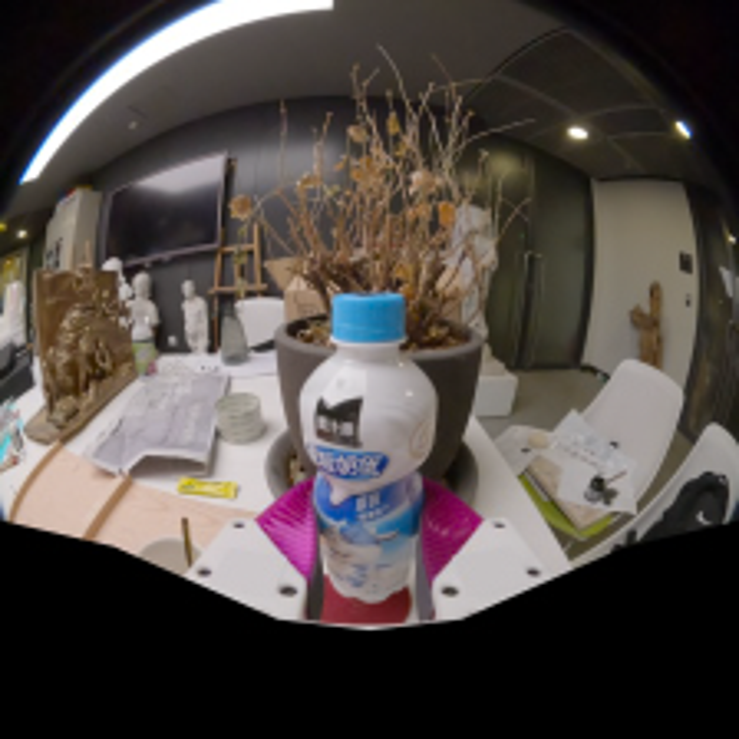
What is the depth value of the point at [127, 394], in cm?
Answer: Around 53.5 centimetres.
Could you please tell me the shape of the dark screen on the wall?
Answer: Rectangular
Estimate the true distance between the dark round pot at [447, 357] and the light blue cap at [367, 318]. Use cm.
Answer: Around 15.1 centimetres.
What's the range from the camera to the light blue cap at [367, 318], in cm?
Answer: Around 9.0 centimetres.
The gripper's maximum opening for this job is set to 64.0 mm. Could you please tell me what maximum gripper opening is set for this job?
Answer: 64.0 mm
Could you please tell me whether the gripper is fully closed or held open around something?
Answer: The gripper is held partly open around a bottle.
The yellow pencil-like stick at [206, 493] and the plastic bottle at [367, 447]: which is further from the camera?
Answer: The yellow pencil-like stick.
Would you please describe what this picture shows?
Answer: A gripper with magenta fingers is at a bottle with a blue cap in front of a potted, dried-out plant on a white table, with sculptures, papers, white chairs and a wall-mounted screen in the room around it.
